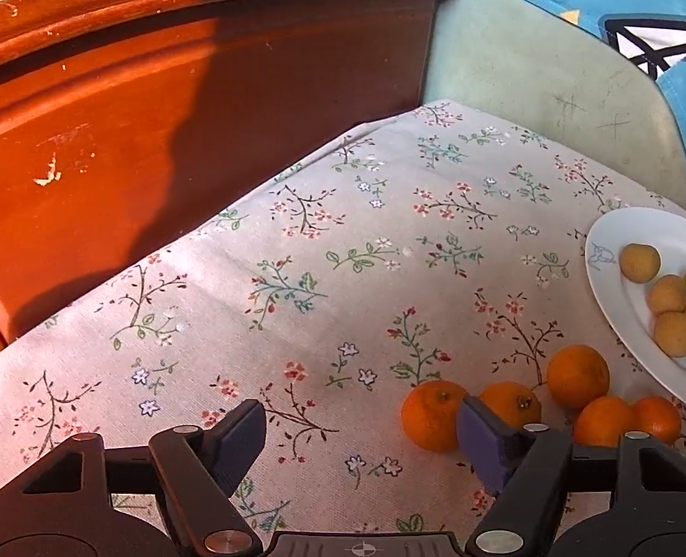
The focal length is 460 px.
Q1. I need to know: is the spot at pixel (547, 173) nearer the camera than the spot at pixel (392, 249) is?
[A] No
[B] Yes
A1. [A]

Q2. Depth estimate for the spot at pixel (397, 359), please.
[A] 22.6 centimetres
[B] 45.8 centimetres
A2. [A]

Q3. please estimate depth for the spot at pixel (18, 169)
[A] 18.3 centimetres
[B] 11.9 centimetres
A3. [A]

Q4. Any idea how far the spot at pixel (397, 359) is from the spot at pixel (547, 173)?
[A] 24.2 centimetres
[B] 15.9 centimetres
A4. [A]

